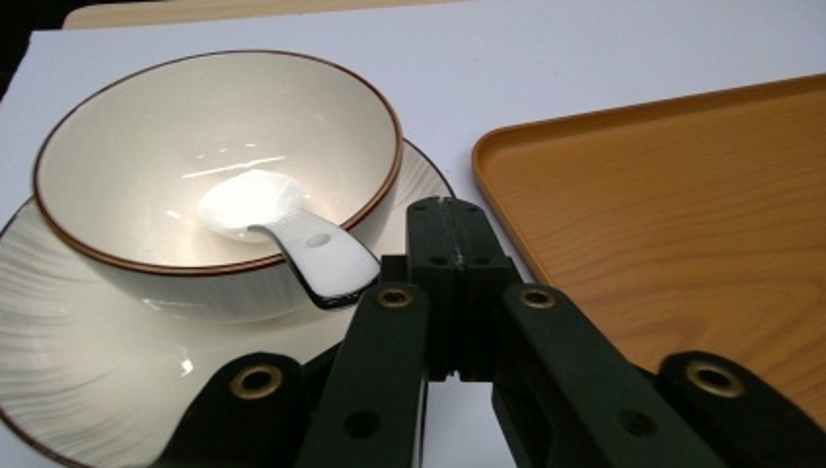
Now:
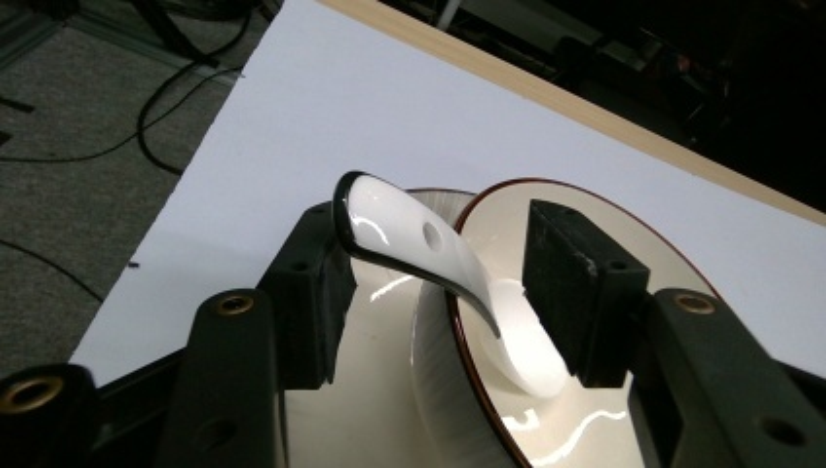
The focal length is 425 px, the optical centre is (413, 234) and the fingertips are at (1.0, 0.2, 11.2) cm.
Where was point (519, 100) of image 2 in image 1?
[293, 14]
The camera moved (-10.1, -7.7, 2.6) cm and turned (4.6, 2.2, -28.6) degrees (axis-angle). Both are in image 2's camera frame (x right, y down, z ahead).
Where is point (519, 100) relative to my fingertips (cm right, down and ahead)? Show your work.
Same point in image 1: (293, 14)
Lens distortion: small
Without the rotation = (293, 14) rotated by (-4.6, -2.2, 28.6) degrees = (389, 20)
Disparity in x = 389 - 519 = -130 px
Pixels from centre = 389 - 413 = -24 px
Depth = (focal length × move right - pixels from centre × move ahead) / disparity = (425 × (-10.1) - (-24) × 2.6) / (-130) = (-4292.5 - (-62.4)) / (-130) = -4230.1 / (-130) = 32.5 cm
Right of the camera = (x - centre x) × depth / focal length = (519 - 413) × 32.5 / 425 = 8.1 cm
Down from the camera = (y - centre y) × depth / focal length = (100 - 234) × 32.5 / 425 = -10.2 cm
From the fingertips = (right, down, depth) - fingertips = (8.1, -10.2, 32.5) - (1.0, 0.2, 11.2) = (7.1, -10.4, 21.3) cm
Would the fingertips close on that exact spot? no
